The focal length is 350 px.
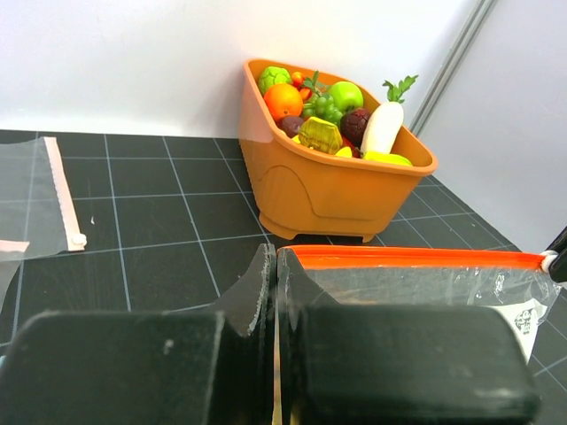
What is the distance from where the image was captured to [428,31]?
32.24 inches

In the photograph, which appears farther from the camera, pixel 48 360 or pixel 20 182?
pixel 20 182

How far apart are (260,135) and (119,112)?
12.06 inches

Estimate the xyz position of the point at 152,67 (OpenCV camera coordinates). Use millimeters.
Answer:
(-236, -264, 621)

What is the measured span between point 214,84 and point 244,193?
0.798 feet

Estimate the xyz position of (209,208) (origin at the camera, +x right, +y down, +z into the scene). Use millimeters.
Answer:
(-120, -9, 557)

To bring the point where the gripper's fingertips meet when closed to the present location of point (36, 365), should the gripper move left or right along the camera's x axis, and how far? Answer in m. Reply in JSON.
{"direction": "left", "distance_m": 0.019}

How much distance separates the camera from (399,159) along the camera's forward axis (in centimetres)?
55.7

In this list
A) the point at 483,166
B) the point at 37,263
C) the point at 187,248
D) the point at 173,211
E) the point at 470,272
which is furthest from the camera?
the point at 483,166

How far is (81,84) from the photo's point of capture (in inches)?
23.26

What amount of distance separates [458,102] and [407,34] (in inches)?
9.13

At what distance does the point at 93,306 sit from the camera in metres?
0.376

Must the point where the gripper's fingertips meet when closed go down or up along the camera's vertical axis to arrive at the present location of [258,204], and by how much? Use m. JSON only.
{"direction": "up", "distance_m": 0.035}

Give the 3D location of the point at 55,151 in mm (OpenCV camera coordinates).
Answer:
(-365, -100, 549)

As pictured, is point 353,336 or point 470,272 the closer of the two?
point 353,336

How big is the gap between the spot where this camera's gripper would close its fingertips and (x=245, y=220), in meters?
0.415

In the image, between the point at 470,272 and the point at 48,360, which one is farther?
the point at 470,272

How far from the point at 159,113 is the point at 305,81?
0.952 feet

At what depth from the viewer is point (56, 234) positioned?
0.432 meters

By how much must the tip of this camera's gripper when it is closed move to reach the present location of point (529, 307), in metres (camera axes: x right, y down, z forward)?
(0.184, 0.051, 0.105)

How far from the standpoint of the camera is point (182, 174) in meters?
0.607

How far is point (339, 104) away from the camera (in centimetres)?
70.2

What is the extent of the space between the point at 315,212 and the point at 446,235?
34.7cm

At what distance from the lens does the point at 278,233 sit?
21.55 inches

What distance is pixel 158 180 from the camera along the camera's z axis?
576 mm

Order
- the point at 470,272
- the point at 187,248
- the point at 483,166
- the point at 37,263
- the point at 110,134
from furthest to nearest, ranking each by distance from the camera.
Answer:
the point at 483,166 > the point at 110,134 > the point at 187,248 > the point at 37,263 > the point at 470,272

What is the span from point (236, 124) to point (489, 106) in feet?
1.992
